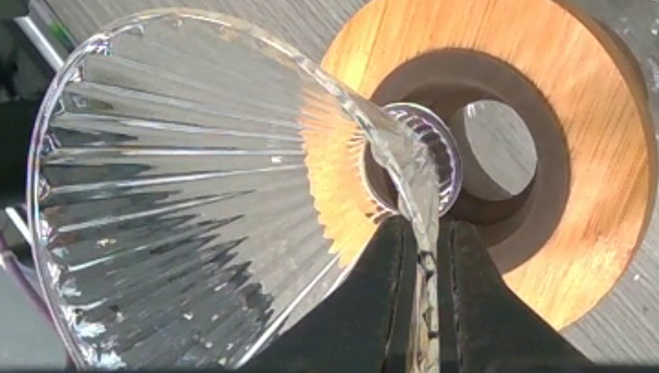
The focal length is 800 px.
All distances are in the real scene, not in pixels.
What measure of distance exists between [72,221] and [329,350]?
0.351ft

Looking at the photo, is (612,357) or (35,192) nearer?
(35,192)

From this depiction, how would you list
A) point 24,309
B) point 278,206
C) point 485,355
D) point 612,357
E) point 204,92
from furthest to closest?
point 24,309
point 612,357
point 278,206
point 204,92
point 485,355

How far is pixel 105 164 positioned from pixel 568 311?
0.114m

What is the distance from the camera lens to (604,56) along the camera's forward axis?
0.578 feet

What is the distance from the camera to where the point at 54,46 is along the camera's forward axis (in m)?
0.516

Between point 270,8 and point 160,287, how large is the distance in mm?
255

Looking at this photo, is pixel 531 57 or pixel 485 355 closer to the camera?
pixel 485 355

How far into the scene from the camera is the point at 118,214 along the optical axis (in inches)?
7.14

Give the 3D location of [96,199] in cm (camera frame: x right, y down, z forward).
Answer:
(-4.9, 0.2, 17.9)

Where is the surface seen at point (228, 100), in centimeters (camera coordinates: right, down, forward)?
(-2.1, -1.8, 17.3)

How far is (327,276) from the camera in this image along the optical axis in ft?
0.654

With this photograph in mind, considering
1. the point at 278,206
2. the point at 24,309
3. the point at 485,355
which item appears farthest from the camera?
the point at 24,309

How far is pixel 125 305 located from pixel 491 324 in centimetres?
11.2

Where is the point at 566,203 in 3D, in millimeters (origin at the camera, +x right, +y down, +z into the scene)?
(58, 4, 189)

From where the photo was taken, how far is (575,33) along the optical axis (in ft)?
0.588

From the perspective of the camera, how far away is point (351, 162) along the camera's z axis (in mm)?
200

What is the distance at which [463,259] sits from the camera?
117mm

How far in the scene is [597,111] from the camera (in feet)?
0.591

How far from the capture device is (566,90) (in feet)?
0.602

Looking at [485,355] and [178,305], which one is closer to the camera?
[485,355]

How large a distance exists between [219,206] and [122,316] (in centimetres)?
3.2

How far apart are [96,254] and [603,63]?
121mm
